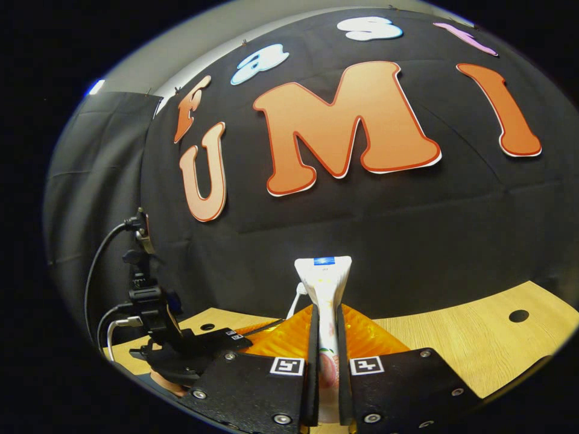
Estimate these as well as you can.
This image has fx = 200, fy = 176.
how far pixel <345, 113> from pixel <268, 120>
Measure in inches. 6.9 inches.
So how far away from us is pixel <361, 172> in this picture? Measure in inches. 12.0 inches.
what depth is pixel <302, 187> at
Measure in inches. 14.3 inches.
Could you estimate how far pixel <208, 305> is from the camera? Measure in inches. 25.2 inches.
How far off is pixel <344, 116> from pixel <208, 305>? Measure in inches. 31.7 inches.
